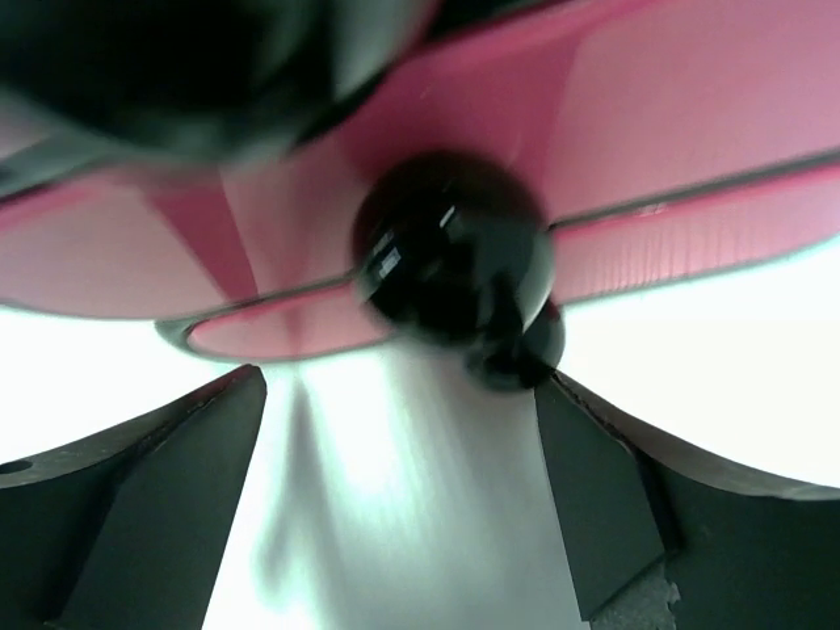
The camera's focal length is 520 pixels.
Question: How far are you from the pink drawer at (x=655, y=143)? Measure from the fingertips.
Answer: 9.3 centimeters

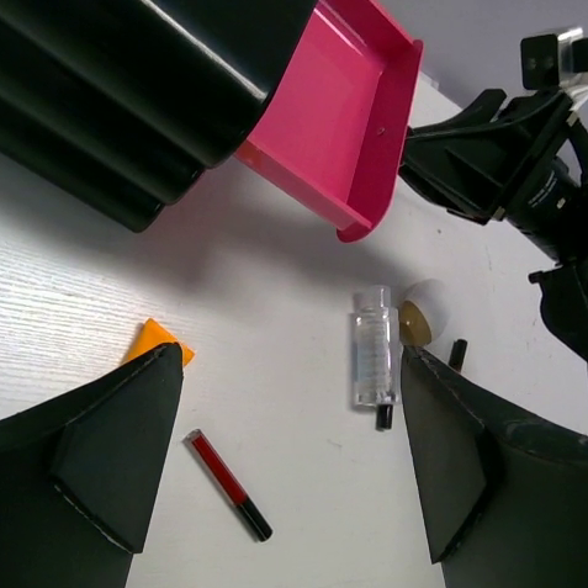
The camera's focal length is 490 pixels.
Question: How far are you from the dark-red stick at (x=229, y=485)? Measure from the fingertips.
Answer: 25.6 centimeters

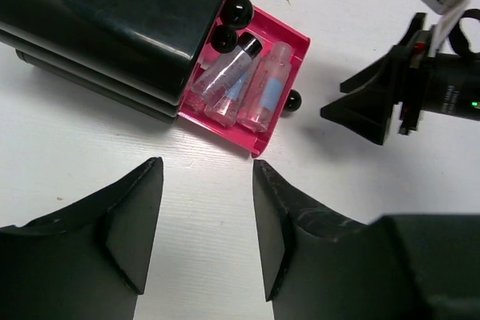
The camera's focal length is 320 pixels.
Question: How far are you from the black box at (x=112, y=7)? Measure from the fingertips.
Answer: 15.8 centimeters

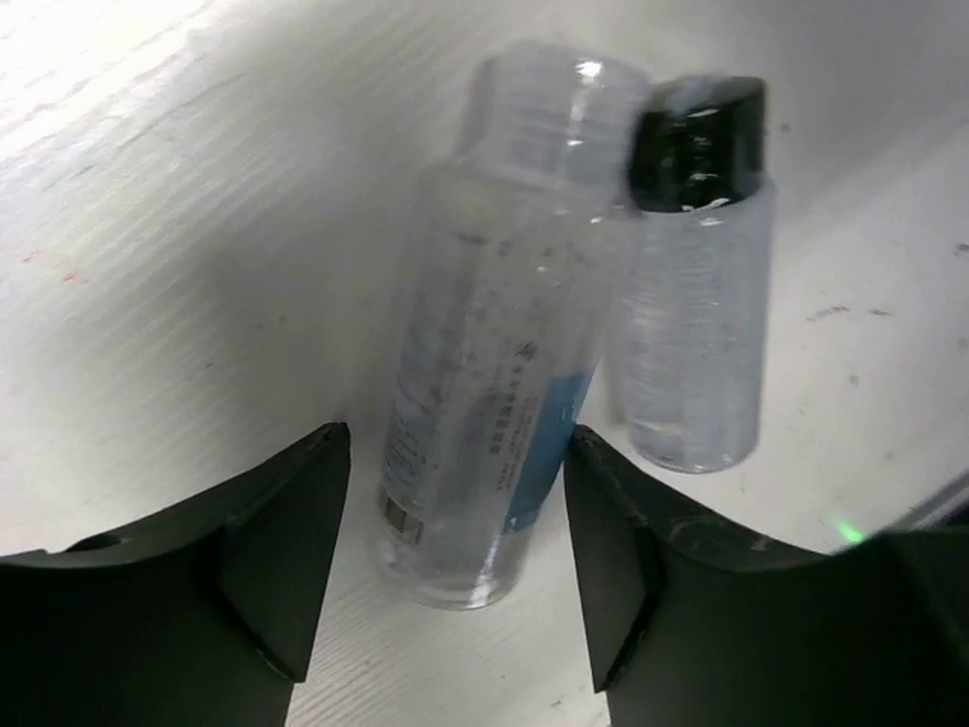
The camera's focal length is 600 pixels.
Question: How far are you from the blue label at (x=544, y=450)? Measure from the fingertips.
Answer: 2.7 centimeters

